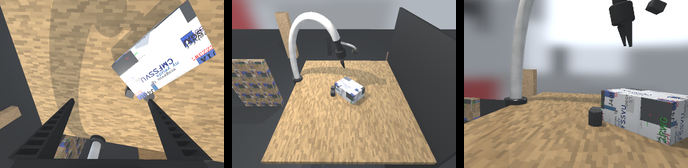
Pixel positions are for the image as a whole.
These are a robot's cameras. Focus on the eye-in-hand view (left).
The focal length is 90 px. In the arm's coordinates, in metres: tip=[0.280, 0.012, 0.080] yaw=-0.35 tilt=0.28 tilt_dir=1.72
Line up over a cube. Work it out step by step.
Cube: at (129, 93)
Spot straight below the gripper: (118, 73)
Error right in the picture: about 0.038 m
Error up in the picture: about -0.084 m
Picture right, in the arm's axes = (cos(yaw), sin(yaw)) = (cos(-0.35), sin(-0.35)) = (0.939, -0.343)
Picture up, in the arm's axes = (-sin(yaw), cos(yaw)) = (0.343, 0.939)
Move = error right * picture right + error up * picture up = 0.038 * (0.939, -0.343) + (-0.084) * (0.343, 0.939) = (0.007, -0.092) m
Goal = tip + move = (0.280, 0.012) + (0.007, -0.092) = (0.287, -0.080) m
Length of the move = sqrt(0.007^2 + (-0.092)^2) = 0.092 m
Lined up to begin with (within 0.02 m)? 0.092 >= 0.02, so no
